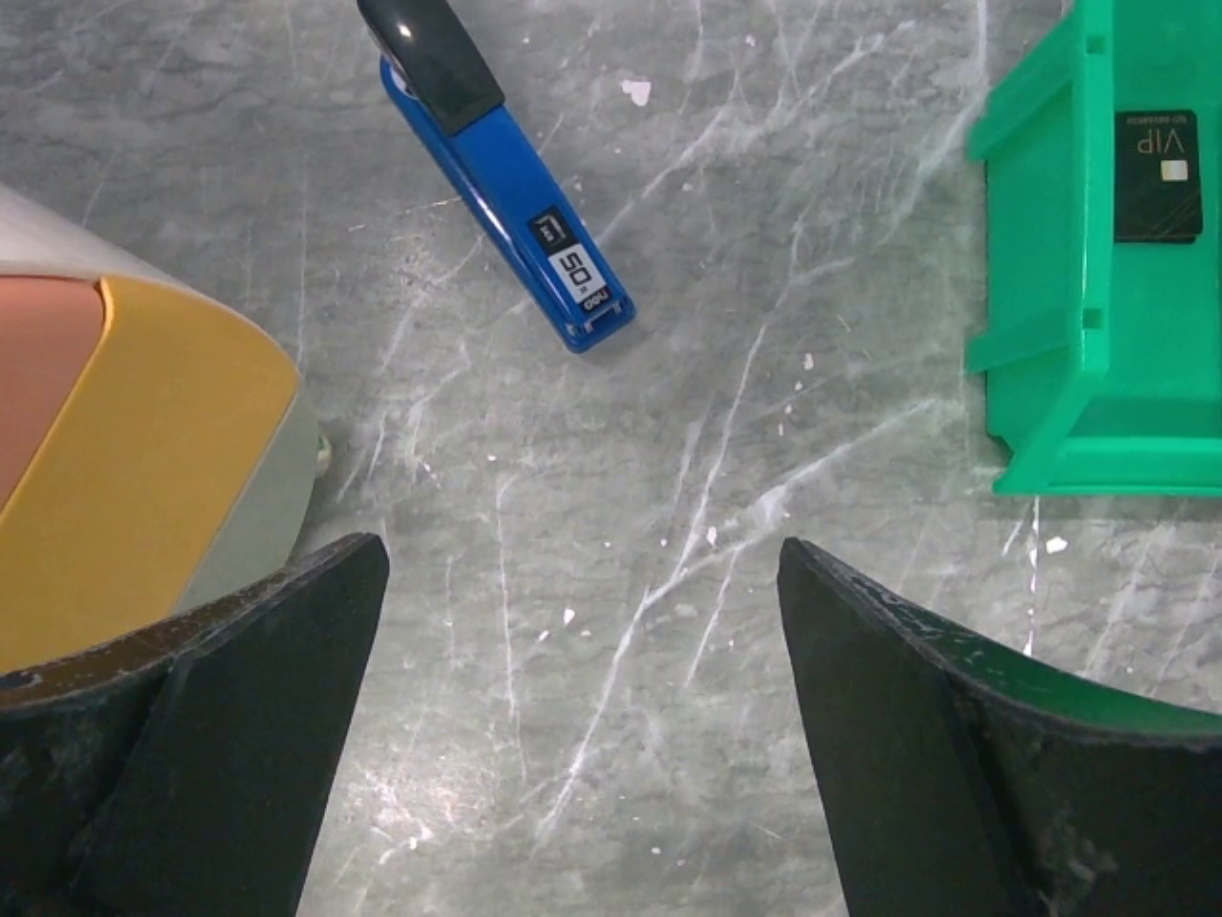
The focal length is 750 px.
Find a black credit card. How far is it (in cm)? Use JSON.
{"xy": [1159, 209], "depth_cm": 31.3}
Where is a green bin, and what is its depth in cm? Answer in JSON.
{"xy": [1096, 354], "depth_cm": 23.5}
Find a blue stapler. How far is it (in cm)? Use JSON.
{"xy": [440, 81], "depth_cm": 26.1}
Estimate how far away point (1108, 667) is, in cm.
30.9
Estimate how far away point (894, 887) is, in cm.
9.7
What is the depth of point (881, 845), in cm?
10.1
